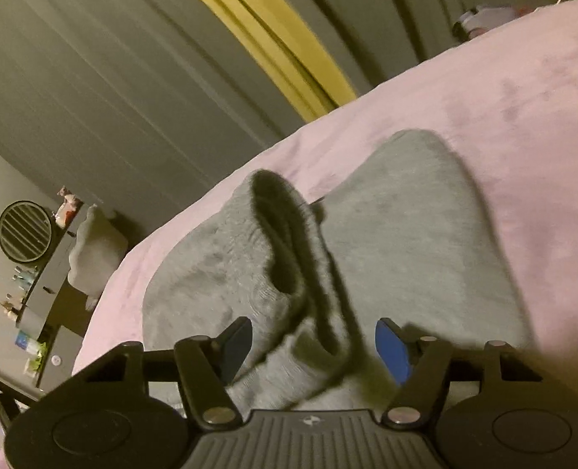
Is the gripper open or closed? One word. Open
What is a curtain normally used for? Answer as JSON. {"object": "curtain", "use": "blocking light and giving privacy"}
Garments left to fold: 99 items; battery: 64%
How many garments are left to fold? 99 items
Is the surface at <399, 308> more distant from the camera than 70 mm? yes
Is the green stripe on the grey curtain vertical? The stripe on the grey curtain is yellow, not green.
